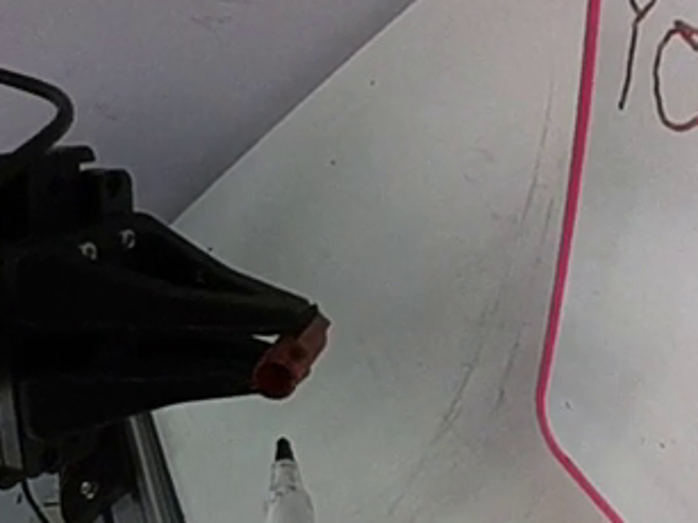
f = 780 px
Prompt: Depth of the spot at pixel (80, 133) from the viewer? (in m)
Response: It's about 0.666 m away.

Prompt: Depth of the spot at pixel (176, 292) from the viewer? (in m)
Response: It's about 0.207 m away.

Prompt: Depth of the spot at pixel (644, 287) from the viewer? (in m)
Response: It's about 0.275 m away.

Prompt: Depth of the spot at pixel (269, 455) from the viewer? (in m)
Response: It's about 0.491 m away.

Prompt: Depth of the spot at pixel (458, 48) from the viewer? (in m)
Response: It's about 0.624 m away.

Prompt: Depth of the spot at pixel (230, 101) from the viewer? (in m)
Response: It's about 0.707 m away.

